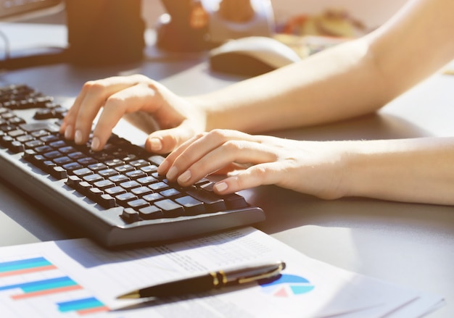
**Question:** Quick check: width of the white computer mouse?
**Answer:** 5 cm.

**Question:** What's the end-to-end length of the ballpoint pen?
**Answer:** 12 cm.

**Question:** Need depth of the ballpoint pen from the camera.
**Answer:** 67 cm.

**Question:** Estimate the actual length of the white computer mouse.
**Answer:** 12 cm.

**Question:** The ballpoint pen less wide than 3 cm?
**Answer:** Yes.

